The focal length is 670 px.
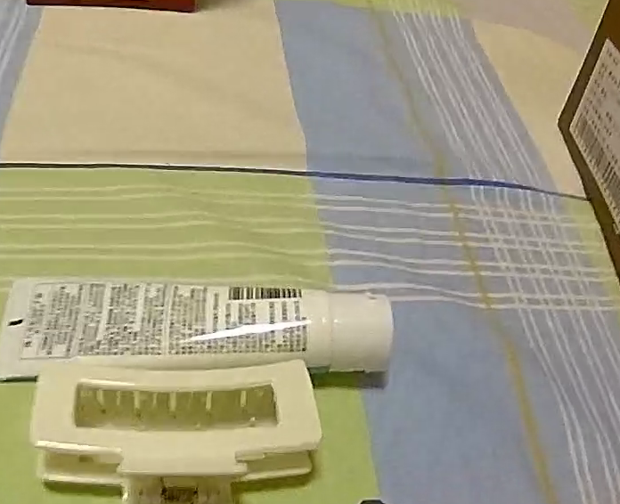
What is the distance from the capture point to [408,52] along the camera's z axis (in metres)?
0.42

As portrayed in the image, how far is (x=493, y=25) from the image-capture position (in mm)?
483

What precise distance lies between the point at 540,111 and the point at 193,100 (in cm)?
22.4

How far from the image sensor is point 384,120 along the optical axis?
1.194 feet

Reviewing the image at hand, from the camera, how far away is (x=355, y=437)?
232mm

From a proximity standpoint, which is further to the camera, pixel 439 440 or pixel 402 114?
pixel 402 114

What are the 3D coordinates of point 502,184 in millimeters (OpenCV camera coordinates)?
(106, -38, 351)

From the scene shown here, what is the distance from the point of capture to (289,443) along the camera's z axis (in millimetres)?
194

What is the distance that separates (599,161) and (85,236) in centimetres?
27.8

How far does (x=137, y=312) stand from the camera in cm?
23.0

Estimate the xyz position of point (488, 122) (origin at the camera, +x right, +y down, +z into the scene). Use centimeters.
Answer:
(11.0, -7.9, 38.9)

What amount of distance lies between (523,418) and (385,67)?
234mm

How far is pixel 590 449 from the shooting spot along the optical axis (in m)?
0.25

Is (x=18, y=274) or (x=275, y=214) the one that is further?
(x=275, y=214)

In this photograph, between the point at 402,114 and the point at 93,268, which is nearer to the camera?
the point at 93,268

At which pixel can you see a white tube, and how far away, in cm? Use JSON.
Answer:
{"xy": [195, 331], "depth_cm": 22.4}

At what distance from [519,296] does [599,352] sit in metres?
0.05

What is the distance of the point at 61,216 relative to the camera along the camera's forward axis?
272mm
